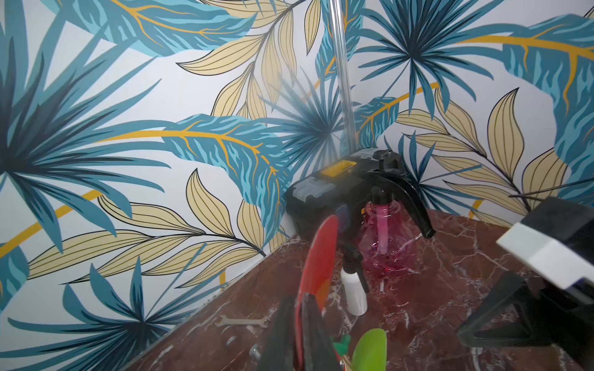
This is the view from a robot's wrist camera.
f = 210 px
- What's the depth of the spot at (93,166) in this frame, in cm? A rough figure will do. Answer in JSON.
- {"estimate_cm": 43}
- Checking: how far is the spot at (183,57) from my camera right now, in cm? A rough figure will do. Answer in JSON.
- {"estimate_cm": 51}
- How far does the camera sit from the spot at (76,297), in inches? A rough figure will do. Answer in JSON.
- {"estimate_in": 17}
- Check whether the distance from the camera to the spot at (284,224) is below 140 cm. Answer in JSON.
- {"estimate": true}
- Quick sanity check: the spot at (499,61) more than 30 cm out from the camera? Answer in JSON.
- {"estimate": true}
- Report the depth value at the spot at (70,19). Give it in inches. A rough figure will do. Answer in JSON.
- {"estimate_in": 15}
